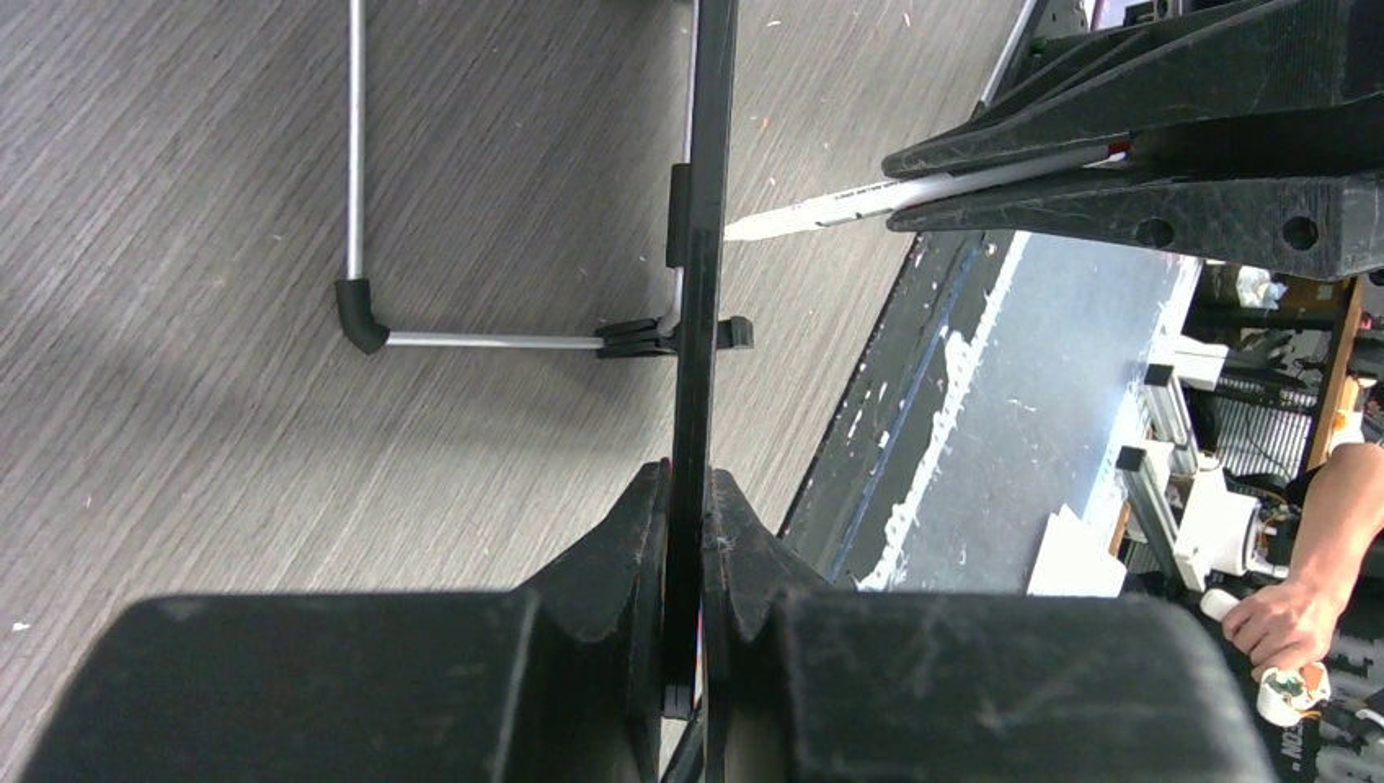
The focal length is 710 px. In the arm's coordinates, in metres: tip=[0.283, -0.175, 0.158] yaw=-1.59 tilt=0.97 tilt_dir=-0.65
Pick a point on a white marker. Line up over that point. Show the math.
White marker: at (877, 199)
Going straight down, the gripper lands at: (422, 401)
Gap right in the picture: about 0.103 m
Gap up in the picture: about 0.069 m
Picture right, in the arm's axes = (cos(yaw), sin(yaw)) = (cos(-1.59), sin(-1.59)) = (-0.019, -1.000)
Picture up, in the arm's axes = (-sin(yaw), cos(yaw)) = (1.000, -0.019)
Move = gap right * picture right + gap up * picture up = 0.103 * (-0.019, -1.000) + 0.069 * (1.000, -0.019) = (0.067, -0.104) m
New position = tip + move = (0.283, -0.175) + (0.067, -0.104) = (0.350, -0.279) m
Distance to move = sqrt(0.067^2 + (-0.104)^2) = 0.124 m
Lined up already (within 0.02 m)? 0.124 >= 0.02, so no
